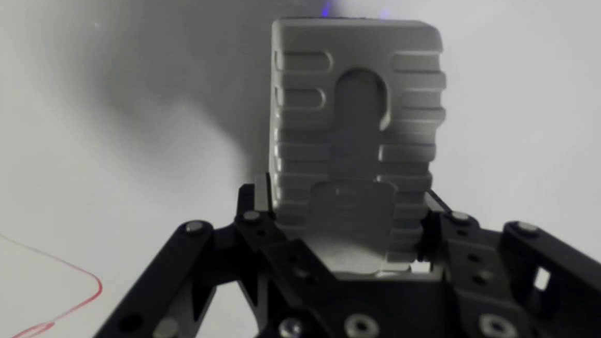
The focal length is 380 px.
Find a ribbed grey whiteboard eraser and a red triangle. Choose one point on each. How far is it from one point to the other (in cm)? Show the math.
Ribbed grey whiteboard eraser: at (358, 76), depth ≈ 12.1 cm
Red triangle: at (35, 289), depth ≈ 23.3 cm
Difference in the image plane ≈ 20.4 cm
Depth difference = 23.3 − 12.1 = 11.2 cm
Distance = √(difference in the image plane² + depth difference²) = √(20.4² + 11.2²) = 23.3 cm
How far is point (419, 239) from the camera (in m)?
0.137
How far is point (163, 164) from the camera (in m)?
0.217
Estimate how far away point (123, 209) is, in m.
0.222
